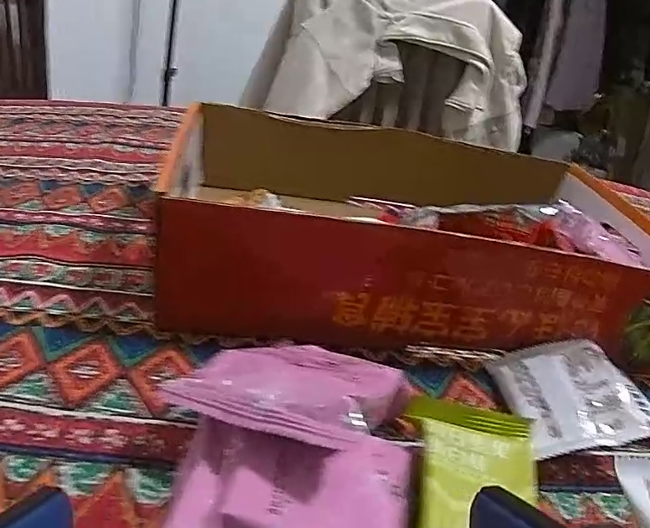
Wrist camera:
i need the depth for point (x=137, y=499)
Answer:
201 millimetres.
Estimate depth: point (x=499, y=223).
Answer:
369 millimetres.
Relative to the camera, is point (x=35, y=169) nearer than point (x=594, y=167)?
Answer:
Yep.
Which sits closer to the camera, point (x=211, y=64) or point (x=610, y=41), in this frame?
Answer:
Point (x=211, y=64).
How far would I have to move to get from point (x=594, y=167) to point (x=211, y=64) in a straight line?
Answer:
2922 millimetres.
Looking at this photo, what's the depth of point (x=47, y=422)?
Answer:
226 millimetres.
Q: distance between point (x=610, y=41) and point (x=499, y=223)?
Answer:
3804 millimetres.
Kindly provide the distance between point (x=35, y=169) and point (x=47, y=422).
Answer:
330 millimetres.
